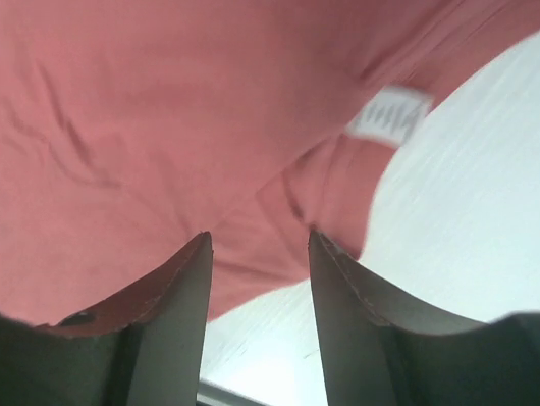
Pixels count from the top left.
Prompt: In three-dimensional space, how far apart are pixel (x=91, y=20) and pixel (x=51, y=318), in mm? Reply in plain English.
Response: The direct distance between pixel (x=91, y=20) and pixel (x=51, y=318) works out to 299 millimeters.

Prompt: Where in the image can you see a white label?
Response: (x=389, y=113)

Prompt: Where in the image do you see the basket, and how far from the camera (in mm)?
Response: I can't spot any basket.

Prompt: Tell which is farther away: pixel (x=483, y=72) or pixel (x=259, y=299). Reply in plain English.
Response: Given pixel (x=483, y=72) and pixel (x=259, y=299), the farther one from the lens is pixel (x=259, y=299).

